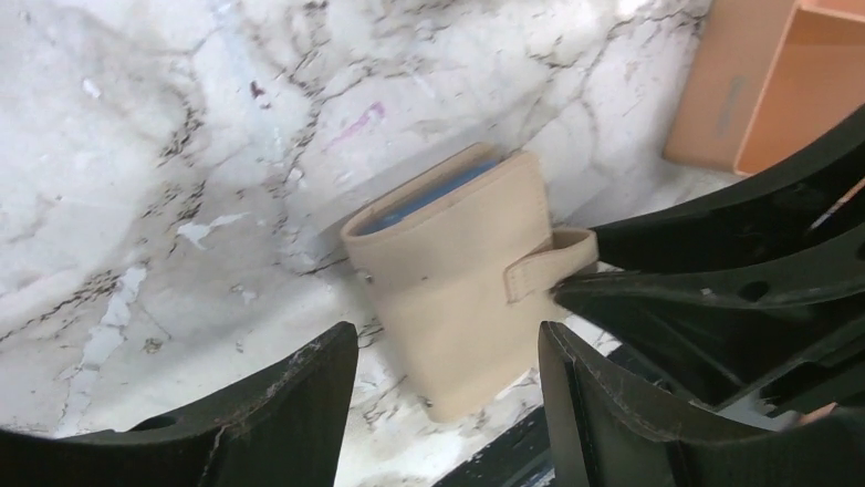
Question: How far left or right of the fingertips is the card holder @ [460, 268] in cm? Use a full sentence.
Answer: Lining my fingers up with the card holder @ [460, 268] takes a sideways move of 0.3 centimetres to the right.

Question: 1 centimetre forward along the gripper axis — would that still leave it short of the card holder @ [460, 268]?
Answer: yes

